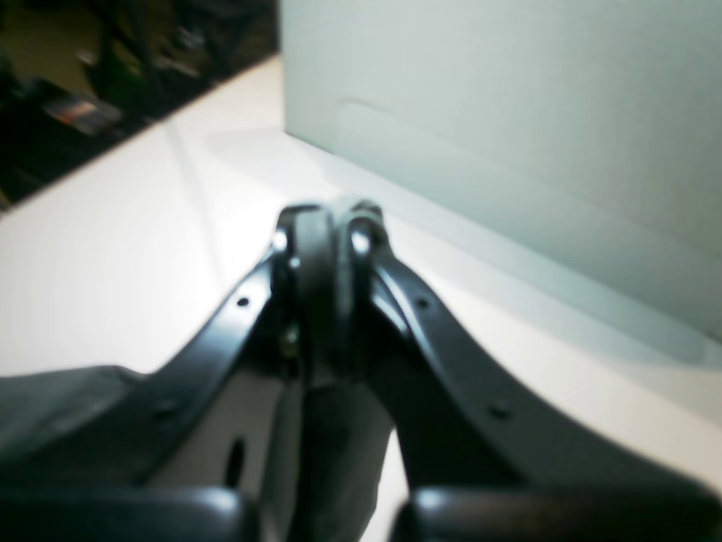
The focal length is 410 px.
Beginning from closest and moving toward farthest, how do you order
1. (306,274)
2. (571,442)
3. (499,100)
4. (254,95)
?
(571,442), (306,274), (499,100), (254,95)

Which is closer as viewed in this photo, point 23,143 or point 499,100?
point 499,100

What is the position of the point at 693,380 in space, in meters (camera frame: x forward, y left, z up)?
(0.486, -0.374, -0.124)

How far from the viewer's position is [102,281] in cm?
43.2

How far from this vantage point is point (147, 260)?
1.505 ft

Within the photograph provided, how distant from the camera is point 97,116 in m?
0.911

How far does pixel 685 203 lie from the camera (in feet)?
1.475

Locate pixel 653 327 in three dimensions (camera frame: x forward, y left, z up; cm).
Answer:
(52.4, -35.6, -7.0)

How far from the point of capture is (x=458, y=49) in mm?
450

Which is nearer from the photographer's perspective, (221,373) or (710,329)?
(221,373)

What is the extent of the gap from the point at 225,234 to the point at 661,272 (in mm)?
528

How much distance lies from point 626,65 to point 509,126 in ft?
0.384

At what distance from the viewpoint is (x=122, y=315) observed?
413 mm

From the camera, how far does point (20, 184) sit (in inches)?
32.85

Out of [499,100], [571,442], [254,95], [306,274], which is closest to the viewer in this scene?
[571,442]

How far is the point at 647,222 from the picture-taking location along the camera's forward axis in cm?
48.0

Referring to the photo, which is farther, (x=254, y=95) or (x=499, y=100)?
(x=254, y=95)

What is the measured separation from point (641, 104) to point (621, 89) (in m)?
0.024

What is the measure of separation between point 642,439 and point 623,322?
146 millimetres

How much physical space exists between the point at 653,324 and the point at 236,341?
596 mm

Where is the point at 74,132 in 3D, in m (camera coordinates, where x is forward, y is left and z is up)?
(0.873, 0.636, 0.306)

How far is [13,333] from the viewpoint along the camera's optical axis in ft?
1.251

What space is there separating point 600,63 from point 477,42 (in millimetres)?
119
